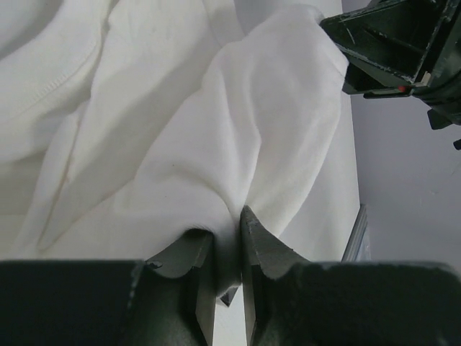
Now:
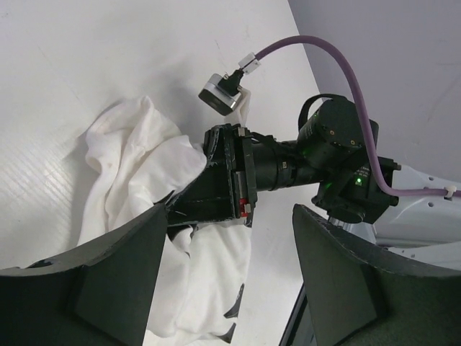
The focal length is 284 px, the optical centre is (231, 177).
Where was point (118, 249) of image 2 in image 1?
on the gripper
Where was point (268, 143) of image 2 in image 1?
moved
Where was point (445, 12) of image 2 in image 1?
out of view
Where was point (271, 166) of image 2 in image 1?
moved
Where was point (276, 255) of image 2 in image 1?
hidden
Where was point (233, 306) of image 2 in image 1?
out of view
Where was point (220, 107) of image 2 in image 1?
moved
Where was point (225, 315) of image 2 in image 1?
out of view
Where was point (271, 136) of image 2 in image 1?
moved
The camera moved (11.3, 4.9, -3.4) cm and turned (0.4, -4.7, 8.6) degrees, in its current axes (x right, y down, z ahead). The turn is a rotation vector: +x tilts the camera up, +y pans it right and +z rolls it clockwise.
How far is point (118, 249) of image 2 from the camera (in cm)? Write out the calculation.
Same point in image 1: it moves with the camera, so can't triangulate
Depth by eye ~ 8.8 cm
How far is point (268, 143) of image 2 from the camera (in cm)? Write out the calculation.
Same point in image 1: it moved, so can't triangulate
Depth by eye ~ 30.3 cm
